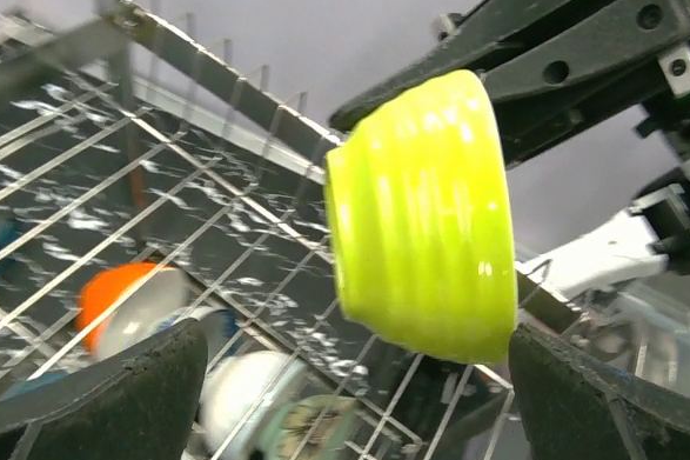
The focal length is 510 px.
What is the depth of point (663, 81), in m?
0.19
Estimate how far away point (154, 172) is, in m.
0.71
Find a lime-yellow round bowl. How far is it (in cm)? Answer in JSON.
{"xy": [415, 191], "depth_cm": 14.7}
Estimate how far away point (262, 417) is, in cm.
43.9
